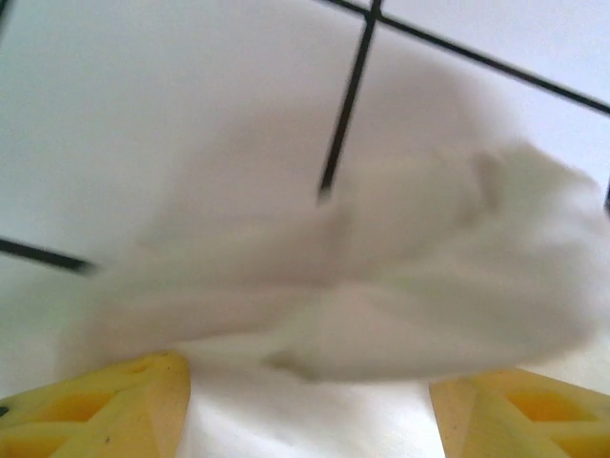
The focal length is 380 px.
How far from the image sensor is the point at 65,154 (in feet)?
0.339

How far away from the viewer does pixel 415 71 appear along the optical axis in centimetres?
12.2

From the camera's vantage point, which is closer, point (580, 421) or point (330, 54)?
point (580, 421)

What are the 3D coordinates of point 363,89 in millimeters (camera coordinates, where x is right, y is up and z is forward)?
(19, 45, 119)

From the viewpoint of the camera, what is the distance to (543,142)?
0.129 m

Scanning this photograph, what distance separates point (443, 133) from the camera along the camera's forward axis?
123 mm

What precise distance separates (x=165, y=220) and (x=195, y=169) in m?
0.017

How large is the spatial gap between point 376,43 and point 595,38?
83mm

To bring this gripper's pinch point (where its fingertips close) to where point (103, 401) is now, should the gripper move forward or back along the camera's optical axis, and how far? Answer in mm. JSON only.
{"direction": "back", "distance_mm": 22}

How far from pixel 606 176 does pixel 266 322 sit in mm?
130

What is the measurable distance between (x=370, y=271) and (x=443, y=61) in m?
0.074

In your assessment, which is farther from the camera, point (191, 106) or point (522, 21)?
point (522, 21)

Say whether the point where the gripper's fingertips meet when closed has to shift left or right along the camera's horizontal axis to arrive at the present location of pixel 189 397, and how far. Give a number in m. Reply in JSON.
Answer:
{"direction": "left", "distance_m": 0.031}

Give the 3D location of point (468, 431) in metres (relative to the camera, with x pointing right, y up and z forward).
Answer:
(0.033, -0.040, 0.075)

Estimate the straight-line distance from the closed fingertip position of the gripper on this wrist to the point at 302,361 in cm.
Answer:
0.7

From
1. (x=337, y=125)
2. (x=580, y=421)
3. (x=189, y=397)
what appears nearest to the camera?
(x=580, y=421)

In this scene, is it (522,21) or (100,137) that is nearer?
(100,137)

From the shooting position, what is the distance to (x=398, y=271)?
0.366ft

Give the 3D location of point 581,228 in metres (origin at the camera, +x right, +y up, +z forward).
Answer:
(0.093, 0.001, 0.125)

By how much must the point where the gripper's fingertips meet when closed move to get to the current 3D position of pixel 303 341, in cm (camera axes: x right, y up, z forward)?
(-0.1, 0.5, 0.7)

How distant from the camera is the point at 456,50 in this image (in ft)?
0.412

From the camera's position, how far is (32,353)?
0.325ft

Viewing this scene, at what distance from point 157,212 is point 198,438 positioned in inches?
2.47

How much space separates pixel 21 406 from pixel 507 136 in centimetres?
14.7

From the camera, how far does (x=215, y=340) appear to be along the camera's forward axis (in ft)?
0.336

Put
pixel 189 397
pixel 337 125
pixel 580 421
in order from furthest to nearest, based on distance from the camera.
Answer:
pixel 337 125, pixel 189 397, pixel 580 421

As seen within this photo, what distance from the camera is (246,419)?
102mm
